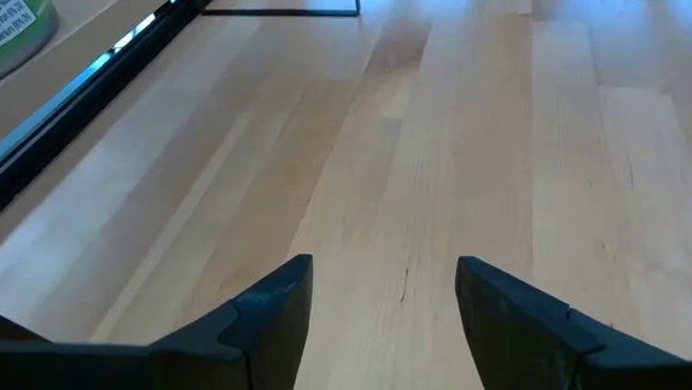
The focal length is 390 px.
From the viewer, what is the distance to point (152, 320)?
22.1cm

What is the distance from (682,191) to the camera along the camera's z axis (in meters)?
0.230

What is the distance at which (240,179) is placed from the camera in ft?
0.937

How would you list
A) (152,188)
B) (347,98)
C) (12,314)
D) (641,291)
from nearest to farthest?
(641,291)
(12,314)
(152,188)
(347,98)

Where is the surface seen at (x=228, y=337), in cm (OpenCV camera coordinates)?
(-1.8, 2.2, 6.0)

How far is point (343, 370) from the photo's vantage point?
0.190m

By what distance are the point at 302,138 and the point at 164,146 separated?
11.7cm

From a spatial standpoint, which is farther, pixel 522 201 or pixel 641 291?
pixel 522 201

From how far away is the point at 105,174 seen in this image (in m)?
0.310

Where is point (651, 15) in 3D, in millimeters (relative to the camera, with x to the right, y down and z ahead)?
(275, -162, 353)

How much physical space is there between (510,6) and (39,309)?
46.5 centimetres

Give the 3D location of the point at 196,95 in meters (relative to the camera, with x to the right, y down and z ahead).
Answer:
(-0.139, -0.092, 0.366)

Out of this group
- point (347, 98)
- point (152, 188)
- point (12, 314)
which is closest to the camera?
point (12, 314)

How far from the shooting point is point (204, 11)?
19.09 inches

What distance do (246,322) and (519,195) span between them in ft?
0.720

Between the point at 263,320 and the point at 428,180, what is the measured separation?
0.209m

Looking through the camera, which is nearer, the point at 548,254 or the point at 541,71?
the point at 548,254

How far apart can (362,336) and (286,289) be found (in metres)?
0.133

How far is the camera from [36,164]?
0.322m

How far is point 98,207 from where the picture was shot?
0.941 feet

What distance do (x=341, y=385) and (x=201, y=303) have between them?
95 mm

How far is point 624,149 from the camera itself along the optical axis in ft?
0.841
